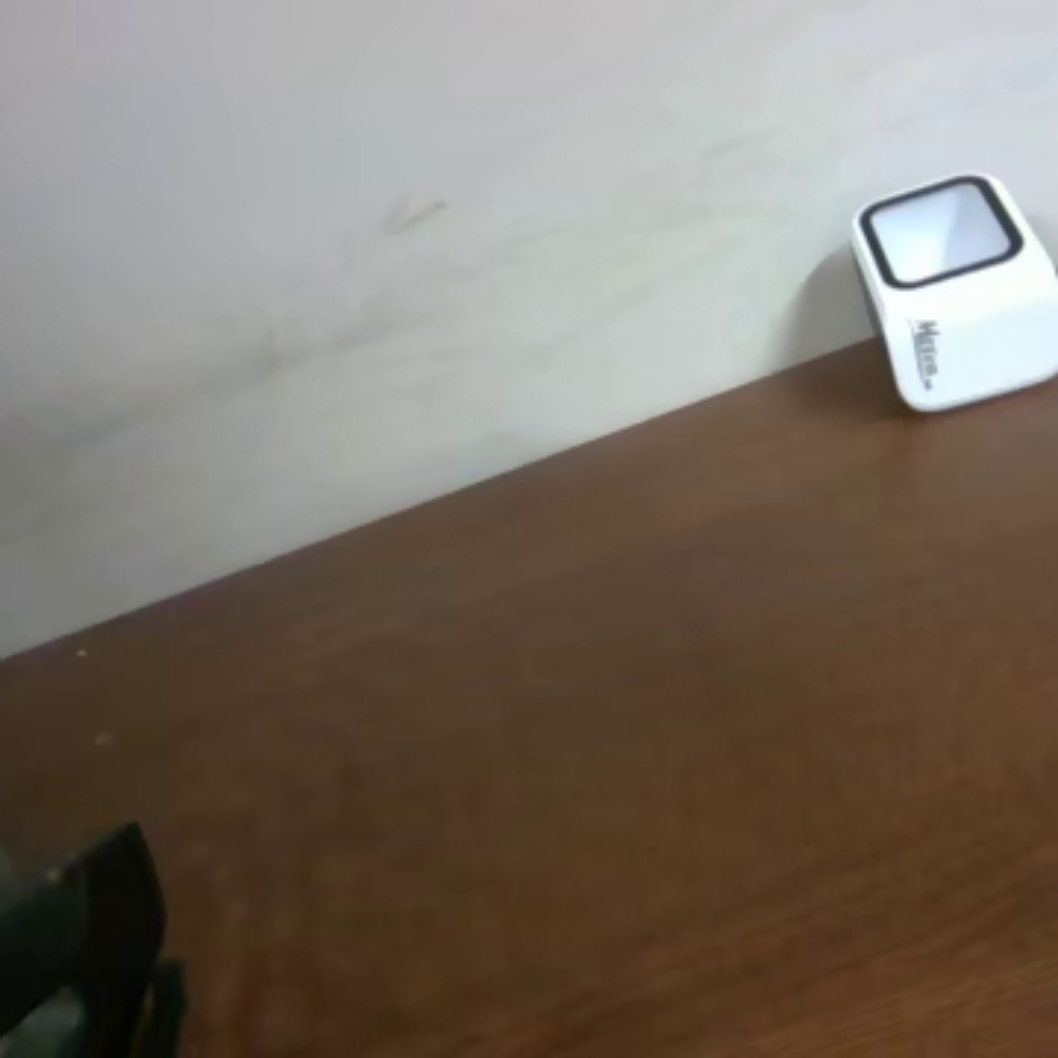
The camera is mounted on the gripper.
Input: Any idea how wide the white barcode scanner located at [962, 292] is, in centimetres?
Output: Around 9.3 centimetres, I'd say.
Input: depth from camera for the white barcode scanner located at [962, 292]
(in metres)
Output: Around 0.486 metres.
